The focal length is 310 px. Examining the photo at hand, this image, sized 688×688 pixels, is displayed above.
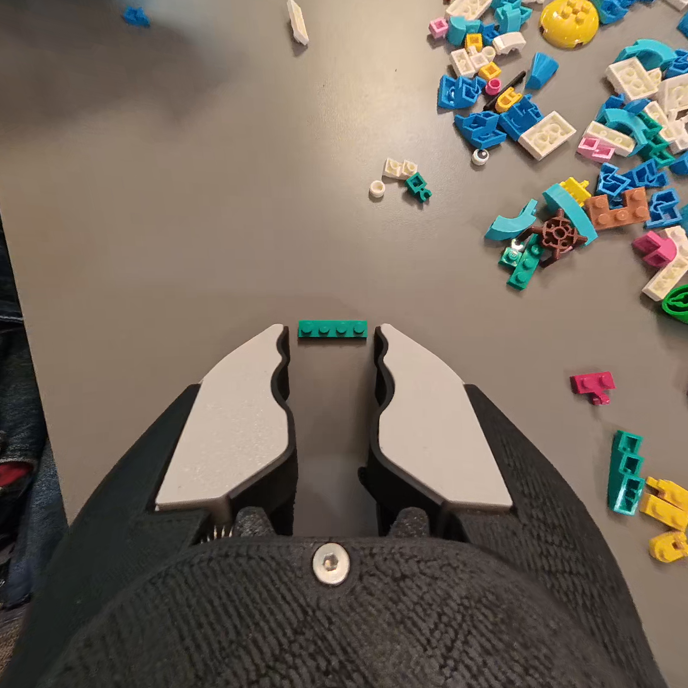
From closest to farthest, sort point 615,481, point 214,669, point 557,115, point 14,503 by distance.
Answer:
point 214,669 < point 615,481 < point 557,115 < point 14,503

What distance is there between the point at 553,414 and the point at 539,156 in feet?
0.42

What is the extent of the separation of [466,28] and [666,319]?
18.4 cm

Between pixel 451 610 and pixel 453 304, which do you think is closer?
pixel 451 610

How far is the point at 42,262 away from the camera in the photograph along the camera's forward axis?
152 millimetres

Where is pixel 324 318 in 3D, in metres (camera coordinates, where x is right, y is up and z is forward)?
(-0.010, 0.012, 0.150)

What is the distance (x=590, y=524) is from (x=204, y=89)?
24.4 centimetres

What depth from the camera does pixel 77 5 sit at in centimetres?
18.4

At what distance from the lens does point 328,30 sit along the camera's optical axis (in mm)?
182

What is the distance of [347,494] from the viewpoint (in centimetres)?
13.4

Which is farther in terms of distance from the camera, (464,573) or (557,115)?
(557,115)

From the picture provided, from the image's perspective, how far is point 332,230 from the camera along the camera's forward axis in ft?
0.52

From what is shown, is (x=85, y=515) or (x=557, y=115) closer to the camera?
(x=85, y=515)

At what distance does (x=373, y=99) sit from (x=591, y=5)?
131 mm

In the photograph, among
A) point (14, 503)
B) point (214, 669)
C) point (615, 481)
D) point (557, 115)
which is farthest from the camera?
point (14, 503)

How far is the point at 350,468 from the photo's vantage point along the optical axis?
0.448 ft

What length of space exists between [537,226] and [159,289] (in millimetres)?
184

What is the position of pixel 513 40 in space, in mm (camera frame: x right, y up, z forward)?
(93, 166, 175)

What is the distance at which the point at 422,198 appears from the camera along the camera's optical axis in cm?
15.8

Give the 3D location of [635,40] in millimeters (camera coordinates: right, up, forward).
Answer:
(164, 171, 183)

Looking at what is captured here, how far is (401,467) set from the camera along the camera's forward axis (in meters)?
0.07

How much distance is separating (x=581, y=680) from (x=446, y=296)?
132 millimetres

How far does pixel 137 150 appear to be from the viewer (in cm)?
16.6
